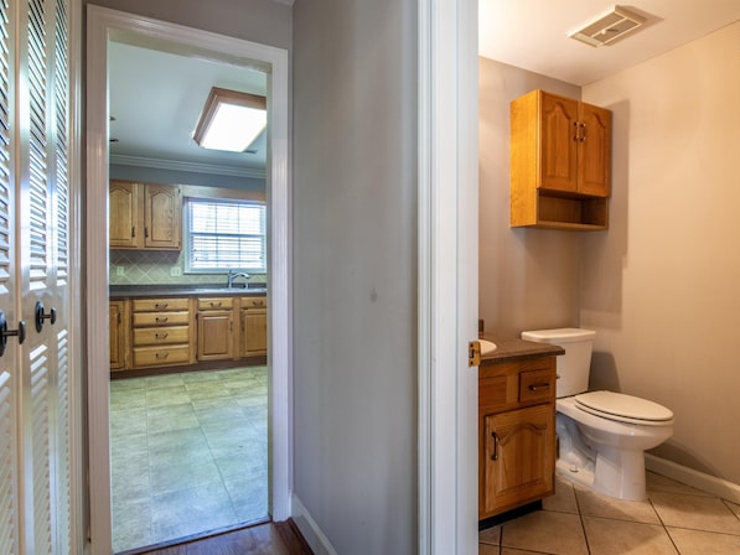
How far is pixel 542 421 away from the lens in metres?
1.99

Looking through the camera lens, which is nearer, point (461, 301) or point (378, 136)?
point (461, 301)

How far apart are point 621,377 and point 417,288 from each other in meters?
2.32

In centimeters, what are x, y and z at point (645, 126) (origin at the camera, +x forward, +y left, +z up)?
(256, -173, 95)

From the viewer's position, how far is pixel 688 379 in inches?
93.1

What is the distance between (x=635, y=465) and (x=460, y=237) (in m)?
1.96

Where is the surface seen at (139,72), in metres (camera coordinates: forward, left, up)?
(2.86, 1.58, 1.41)

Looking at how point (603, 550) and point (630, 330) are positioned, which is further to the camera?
point (630, 330)

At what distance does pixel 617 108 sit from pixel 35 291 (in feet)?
10.5

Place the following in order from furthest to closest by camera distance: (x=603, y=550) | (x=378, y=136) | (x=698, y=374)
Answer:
(x=698, y=374) > (x=603, y=550) > (x=378, y=136)

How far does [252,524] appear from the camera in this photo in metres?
1.97

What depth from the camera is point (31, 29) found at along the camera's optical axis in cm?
85

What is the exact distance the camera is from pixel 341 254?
60.1 inches

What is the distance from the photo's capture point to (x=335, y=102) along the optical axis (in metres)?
1.58

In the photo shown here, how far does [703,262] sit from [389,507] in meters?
2.25

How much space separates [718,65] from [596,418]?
2.03 m

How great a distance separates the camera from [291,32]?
2.02m

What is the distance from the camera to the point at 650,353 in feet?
8.37

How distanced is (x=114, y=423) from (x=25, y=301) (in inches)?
118

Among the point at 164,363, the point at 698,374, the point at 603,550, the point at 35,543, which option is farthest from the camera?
the point at 164,363

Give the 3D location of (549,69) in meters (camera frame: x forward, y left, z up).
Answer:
(2.68, -1.18, 1.36)

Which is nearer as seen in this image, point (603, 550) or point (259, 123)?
point (603, 550)

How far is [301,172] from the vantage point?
1.93 meters
